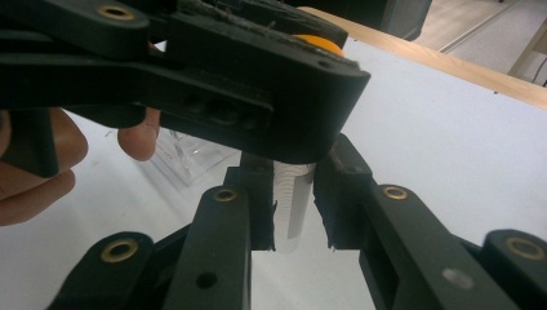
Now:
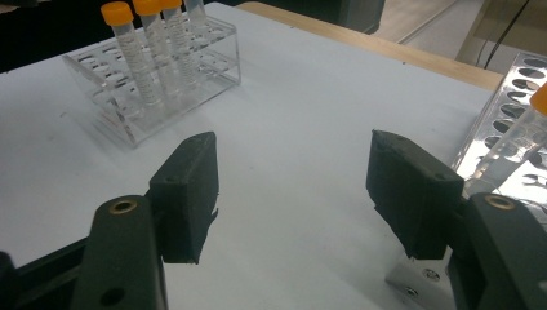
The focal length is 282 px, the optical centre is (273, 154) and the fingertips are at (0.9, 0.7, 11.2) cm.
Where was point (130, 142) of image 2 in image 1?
[186, 178]
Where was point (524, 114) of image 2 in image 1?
out of view
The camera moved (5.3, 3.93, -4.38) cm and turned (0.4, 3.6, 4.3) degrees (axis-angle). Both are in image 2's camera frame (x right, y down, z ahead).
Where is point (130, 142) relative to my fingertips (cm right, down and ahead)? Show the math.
Match in image 1: (186, 178)
Lens distortion: small
Without the rotation = (186, 178) rotated by (-0.4, -3.6, -4.3) degrees = (168, 188)
Shift in y = 188 - 142 = 46 px
Pixels from centre = 188 - 154 = 34 px
Depth = (focal length · move down - pixels from centre · move ahead) / shift = (282 · 3.93 - 34 · (-4.38)) / 46 = (1108.26 - (-148.92)) / 46 = 1257.18 / 46 = 27.3 cm
Right of the camera = (x - centre x) · depth / focal length = (130 - 273) · 27.3 / 282 = -13.8 cm
Down from the camera = (y - centre y) · depth / focal length = (142 - 154) · 27.3 / 282 = -1.2 cm
From the fingertips = (right, down, depth) - fingertips = (-13.8, -1.2, 27.3) - (0.9, 0.7, 11.2) = (-14.7, -1.9, 16.1) cm
Between the fingers? no
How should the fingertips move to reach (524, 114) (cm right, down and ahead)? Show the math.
Match in image 1: out of view, so can't triangulate
Depth ≈ 14.1 cm
Right of the camera ≈ 12.7 cm
Down from the camera ≈ -2.1 cm
From the fingertips = (right, down, depth) - fingertips = (12.7, -2.1, 14.1) - (0.9, 0.7, 11.2) = (11.8, -2.8, 2.9) cm
Between the fingers? no
